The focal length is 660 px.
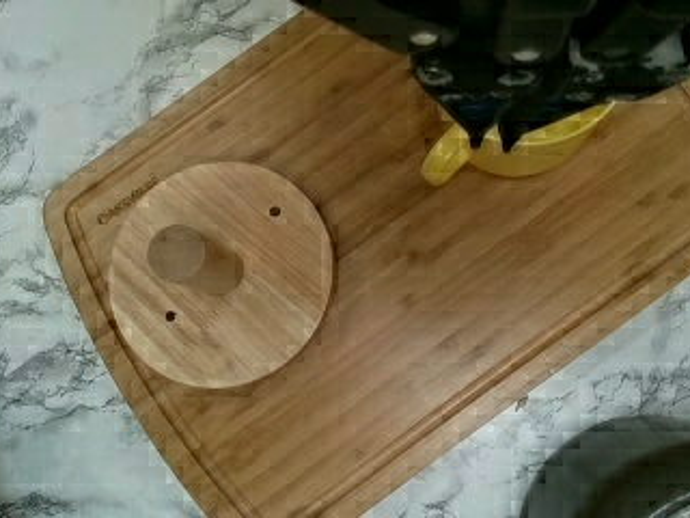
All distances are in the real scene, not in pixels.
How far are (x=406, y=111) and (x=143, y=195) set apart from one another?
18.6 cm

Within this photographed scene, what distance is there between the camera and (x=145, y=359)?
1.355ft

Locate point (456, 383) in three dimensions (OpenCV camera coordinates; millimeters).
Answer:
(68, 76, 406)

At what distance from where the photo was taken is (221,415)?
0.423m

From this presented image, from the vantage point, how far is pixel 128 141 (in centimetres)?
47.2

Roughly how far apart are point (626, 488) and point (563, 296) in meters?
0.149

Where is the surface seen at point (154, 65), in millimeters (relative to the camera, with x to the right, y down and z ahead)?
(-137, -139, 485)

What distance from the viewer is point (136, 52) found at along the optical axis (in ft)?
1.604

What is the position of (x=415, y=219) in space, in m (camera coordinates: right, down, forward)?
(0.045, -0.026, 0.425)

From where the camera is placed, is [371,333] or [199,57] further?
[199,57]

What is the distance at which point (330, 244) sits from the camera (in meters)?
0.404

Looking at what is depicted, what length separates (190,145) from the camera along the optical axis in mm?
459

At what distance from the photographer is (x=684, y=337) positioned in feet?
1.333

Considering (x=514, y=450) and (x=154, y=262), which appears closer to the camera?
(x=154, y=262)

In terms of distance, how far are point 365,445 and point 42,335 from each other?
0.776 feet

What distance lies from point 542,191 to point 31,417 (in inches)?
14.62

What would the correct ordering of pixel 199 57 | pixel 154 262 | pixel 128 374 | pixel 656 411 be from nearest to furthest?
pixel 154 262 → pixel 656 411 → pixel 128 374 → pixel 199 57

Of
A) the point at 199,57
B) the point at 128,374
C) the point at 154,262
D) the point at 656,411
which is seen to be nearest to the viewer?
the point at 154,262

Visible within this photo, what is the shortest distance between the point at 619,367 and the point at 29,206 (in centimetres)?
41.6

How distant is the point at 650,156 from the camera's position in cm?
41.3

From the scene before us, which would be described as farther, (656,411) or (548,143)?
(656,411)

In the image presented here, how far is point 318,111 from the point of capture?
449mm

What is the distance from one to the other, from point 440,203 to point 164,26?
0.794 ft
